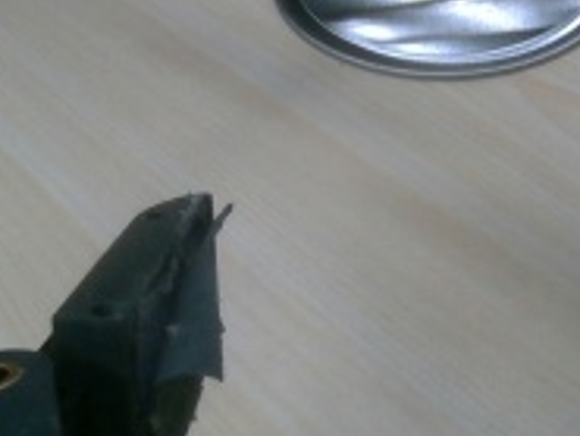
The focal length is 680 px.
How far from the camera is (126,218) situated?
22.7 cm

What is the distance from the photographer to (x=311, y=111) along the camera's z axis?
244 millimetres

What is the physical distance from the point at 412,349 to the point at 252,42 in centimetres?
14.4

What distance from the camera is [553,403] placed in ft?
0.560

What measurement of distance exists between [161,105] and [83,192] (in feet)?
0.148

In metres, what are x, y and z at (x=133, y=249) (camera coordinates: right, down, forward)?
(-0.019, 0.004, 0.084)

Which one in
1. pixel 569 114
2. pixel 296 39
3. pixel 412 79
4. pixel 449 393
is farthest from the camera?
pixel 296 39

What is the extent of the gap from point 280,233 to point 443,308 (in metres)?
0.056

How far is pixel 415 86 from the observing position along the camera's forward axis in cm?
24.4

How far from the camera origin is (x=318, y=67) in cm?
25.6

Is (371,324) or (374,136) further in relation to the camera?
(374,136)

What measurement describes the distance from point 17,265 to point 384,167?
121 millimetres

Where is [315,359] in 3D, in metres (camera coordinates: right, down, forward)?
(0.007, 0.038, 0.188)

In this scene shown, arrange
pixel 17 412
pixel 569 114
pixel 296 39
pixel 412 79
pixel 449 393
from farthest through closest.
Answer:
1. pixel 296 39
2. pixel 412 79
3. pixel 569 114
4. pixel 449 393
5. pixel 17 412

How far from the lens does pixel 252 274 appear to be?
207 millimetres

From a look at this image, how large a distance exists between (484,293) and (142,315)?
14.0cm

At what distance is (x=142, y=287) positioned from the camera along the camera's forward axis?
0.244ft

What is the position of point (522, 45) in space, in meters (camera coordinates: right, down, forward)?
(0.086, -0.064, 0.244)

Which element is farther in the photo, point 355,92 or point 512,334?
point 355,92

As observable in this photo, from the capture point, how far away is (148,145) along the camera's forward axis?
9.65 inches

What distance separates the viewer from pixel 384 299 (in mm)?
195

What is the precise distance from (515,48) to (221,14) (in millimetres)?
121

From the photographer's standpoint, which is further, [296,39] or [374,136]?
[296,39]
